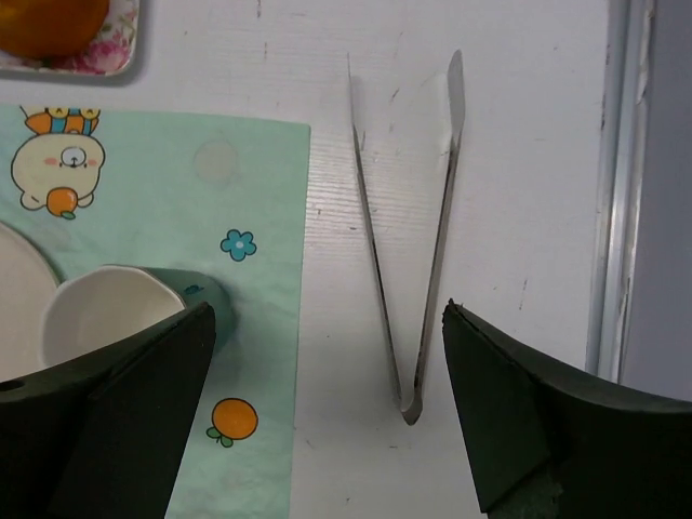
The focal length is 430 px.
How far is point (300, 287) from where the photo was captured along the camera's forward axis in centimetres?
33.0

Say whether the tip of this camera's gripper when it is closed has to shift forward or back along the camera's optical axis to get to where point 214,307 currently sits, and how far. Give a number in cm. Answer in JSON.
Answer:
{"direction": "forward", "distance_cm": 13.2}

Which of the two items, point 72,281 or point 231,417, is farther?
point 231,417

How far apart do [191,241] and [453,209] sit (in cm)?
20.5

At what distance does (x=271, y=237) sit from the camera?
0.329 metres

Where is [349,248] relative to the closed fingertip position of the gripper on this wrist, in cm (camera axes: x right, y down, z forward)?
(0.9, -3.0, 18.1)

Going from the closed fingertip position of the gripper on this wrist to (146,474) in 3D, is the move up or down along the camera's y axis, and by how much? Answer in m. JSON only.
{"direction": "down", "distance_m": 0.033}

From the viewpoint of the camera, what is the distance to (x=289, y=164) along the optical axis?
32.9 cm

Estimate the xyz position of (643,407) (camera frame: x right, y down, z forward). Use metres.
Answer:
(0.044, 0.021, 0.062)

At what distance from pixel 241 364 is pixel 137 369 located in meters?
0.243

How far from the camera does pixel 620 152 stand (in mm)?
338

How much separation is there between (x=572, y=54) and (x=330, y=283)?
26.3cm

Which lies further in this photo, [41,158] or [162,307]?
[41,158]

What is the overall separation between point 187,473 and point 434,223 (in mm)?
275

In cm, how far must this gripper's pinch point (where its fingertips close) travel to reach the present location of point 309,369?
19.3

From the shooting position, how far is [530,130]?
33.1 centimetres

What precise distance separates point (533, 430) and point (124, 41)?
0.382 m

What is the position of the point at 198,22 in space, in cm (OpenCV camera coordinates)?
(-11.6, -19.1, 32.8)

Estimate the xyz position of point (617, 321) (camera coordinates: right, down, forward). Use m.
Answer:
(0.218, 0.045, 0.337)

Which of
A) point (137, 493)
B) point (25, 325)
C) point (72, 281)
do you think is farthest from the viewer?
point (25, 325)

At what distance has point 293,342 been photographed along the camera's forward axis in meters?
0.330

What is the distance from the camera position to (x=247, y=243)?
329 millimetres

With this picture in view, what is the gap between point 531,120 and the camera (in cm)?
33.1

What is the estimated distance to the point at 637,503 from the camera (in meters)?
0.057

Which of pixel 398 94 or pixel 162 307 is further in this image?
pixel 398 94

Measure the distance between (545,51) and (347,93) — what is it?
0.525 feet

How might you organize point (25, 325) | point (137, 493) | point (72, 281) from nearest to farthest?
point (137, 493)
point (72, 281)
point (25, 325)
